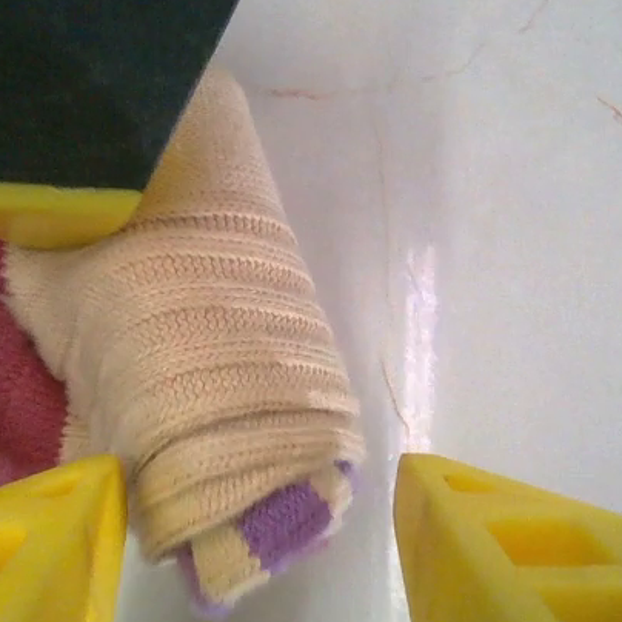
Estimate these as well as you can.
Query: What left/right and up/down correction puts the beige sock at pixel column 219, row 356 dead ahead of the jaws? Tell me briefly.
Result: Roughly 0.6 cm to the left and 2.0 cm up.
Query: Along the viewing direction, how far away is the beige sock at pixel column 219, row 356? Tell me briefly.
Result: Maybe 9.1 cm.
